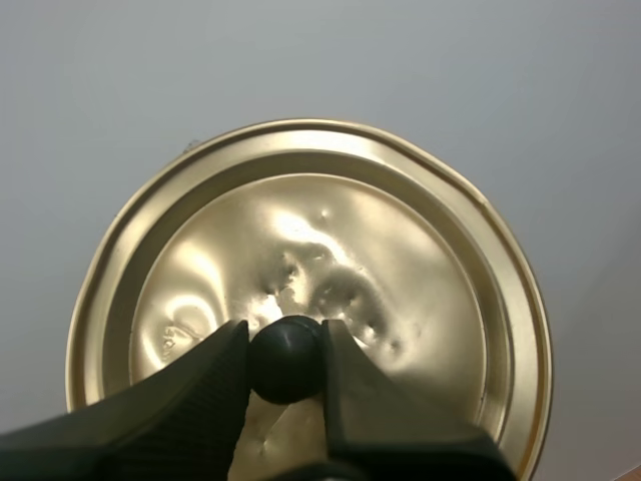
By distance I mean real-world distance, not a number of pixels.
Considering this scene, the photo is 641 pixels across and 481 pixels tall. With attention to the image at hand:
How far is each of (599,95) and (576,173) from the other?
7.3 centimetres

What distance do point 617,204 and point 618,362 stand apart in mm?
194

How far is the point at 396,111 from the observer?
36.7cm

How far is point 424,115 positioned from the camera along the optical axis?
14.46 inches

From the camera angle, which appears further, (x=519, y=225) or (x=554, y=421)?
(x=554, y=421)

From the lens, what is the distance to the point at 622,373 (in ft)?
1.467

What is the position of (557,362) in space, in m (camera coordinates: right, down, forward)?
(0.252, 0.135, 0.423)

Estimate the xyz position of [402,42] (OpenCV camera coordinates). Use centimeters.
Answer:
(6.9, -18.2, 35.8)

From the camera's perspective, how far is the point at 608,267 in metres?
0.393

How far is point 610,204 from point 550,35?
16.9cm

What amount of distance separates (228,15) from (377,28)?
13.8 centimetres

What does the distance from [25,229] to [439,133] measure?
409 mm

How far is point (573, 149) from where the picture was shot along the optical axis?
353mm

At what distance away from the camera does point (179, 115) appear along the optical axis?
1.201 ft

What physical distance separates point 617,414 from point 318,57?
0.535 m

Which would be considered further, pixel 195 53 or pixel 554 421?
pixel 554 421

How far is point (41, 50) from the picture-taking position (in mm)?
357

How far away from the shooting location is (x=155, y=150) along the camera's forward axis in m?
0.368

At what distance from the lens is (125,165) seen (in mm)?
370

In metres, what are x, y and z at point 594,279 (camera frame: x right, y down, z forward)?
(0.273, 0.041, 0.395)

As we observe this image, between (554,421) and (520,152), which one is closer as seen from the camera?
(520,152)
